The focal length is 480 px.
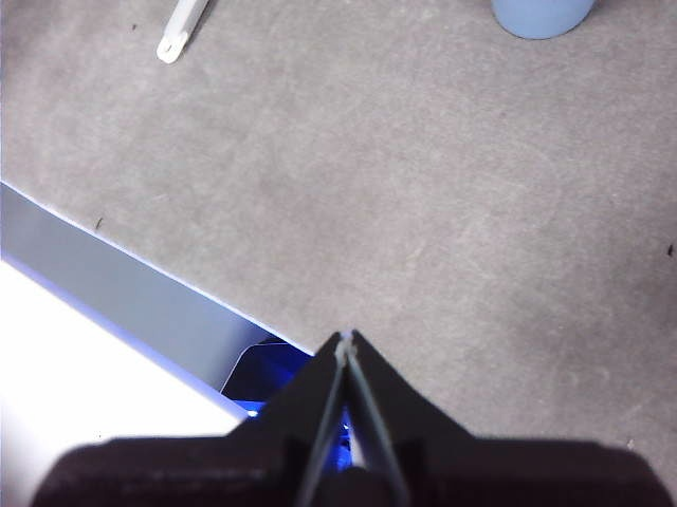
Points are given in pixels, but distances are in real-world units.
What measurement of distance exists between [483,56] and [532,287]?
0.140 meters

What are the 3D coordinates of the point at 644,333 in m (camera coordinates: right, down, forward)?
(0.143, 0.039, 0.230)

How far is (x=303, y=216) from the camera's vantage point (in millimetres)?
295

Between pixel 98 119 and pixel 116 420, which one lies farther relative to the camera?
pixel 98 119

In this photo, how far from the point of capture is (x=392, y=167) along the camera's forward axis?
28.5cm

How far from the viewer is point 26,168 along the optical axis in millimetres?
371

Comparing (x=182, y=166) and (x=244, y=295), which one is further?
(x=182, y=166)

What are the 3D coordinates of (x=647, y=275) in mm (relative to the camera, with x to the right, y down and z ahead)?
(147, 11, 235)

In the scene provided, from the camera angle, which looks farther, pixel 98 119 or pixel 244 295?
pixel 98 119

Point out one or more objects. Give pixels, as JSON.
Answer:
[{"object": "pale blue-edged strip", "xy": [117, 290]}]

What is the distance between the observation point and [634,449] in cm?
22.1

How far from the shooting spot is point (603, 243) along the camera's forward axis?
243 mm

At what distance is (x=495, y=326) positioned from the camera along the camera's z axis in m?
0.249

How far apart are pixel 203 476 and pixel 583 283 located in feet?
0.763

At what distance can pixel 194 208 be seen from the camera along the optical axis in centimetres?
31.9

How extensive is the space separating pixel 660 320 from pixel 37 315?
38.8 centimetres

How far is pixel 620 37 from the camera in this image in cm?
26.3

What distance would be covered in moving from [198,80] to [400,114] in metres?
0.152
